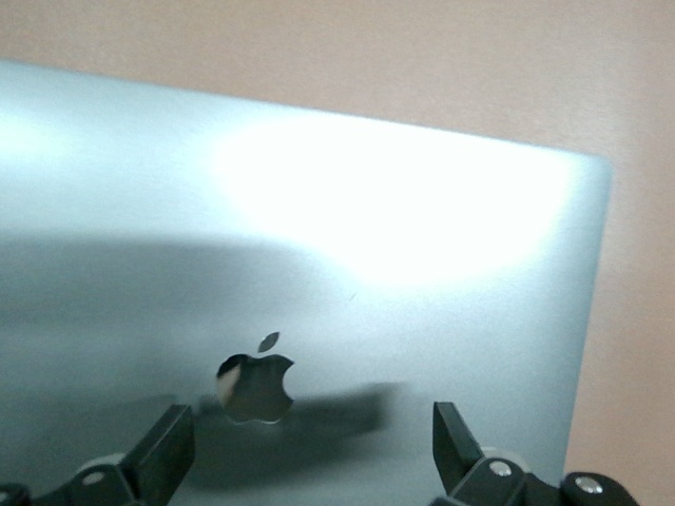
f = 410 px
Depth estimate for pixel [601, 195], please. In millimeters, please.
198 mm from the camera.
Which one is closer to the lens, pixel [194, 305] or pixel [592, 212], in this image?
Pixel [194, 305] is in front.
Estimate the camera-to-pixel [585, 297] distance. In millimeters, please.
Estimated at 198 mm.
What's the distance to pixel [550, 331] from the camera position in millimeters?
About 194 mm from the camera.
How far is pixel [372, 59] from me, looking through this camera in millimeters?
It's about 173 mm away.
